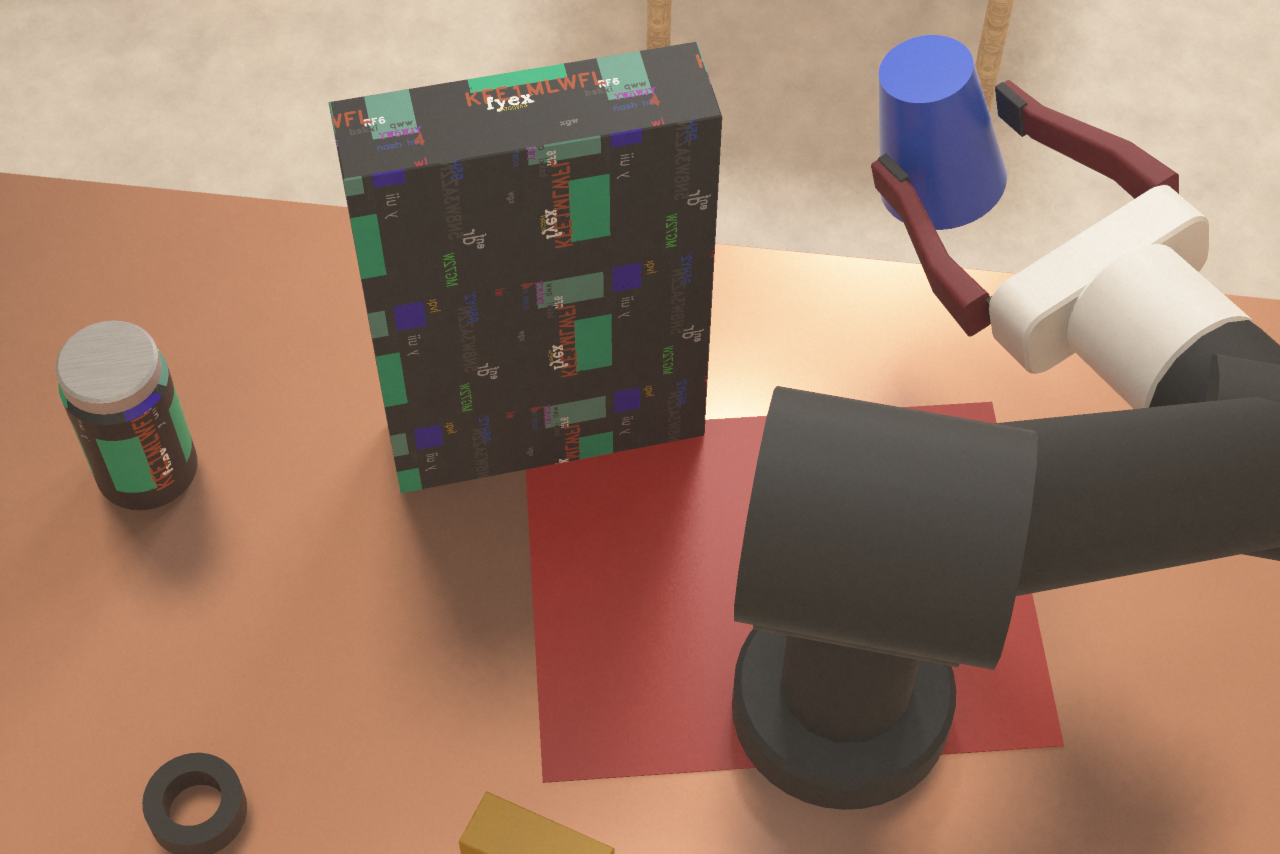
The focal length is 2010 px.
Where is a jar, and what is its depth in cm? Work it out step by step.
Location: (126, 415)
Edges: (76, 435), (176, 395)
Span in pixels = sqrt((176 - 76)**2 + (435 - 395)**2) = 108 px
True span ~ 6.1 cm
Distance from the camera = focal length * true span / span in pixels = 2010 * 6.1 / 108 = 113.5 cm
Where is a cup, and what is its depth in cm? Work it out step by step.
Location: (940, 130)
Edges: (906, 41), (961, 225)
Span in pixels = sqrt((961 - 906)**2 + (225 - 41)**2) = 192 px
True span ~ 11.3 cm
Distance from the camera = focal length * true span / span in pixels = 2010 * 11.3 / 192 = 118.3 cm
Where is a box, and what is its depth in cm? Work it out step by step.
Location: (537, 259)
Edges: (364, 297), (715, 233)
Span in pixels = sqrt((715 - 364)**2 + (297 - 233)**2) = 357 px
True span ~ 19.1 cm
Distance from the camera = focal length * true span / span in pixels = 2010 * 19.1 / 357 = 107.5 cm
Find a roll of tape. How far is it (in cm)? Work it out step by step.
Location: (182, 779)
Edges: (142, 803), (246, 803)
Span in pixels = 246 - 142 = 104 px
True span ~ 5.7 cm
Distance from the camera = focal length * true span / span in pixels = 2010 * 5.7 / 104 = 110.2 cm
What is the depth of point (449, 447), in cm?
120.0
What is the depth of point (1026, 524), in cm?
74.0
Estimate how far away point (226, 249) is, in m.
1.33
